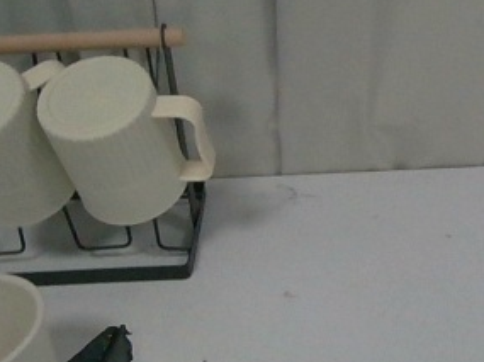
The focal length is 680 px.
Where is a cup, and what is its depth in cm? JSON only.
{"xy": [106, 119], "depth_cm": 42.0}
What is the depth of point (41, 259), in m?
0.53
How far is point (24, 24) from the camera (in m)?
0.55
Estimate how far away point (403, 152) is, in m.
0.64
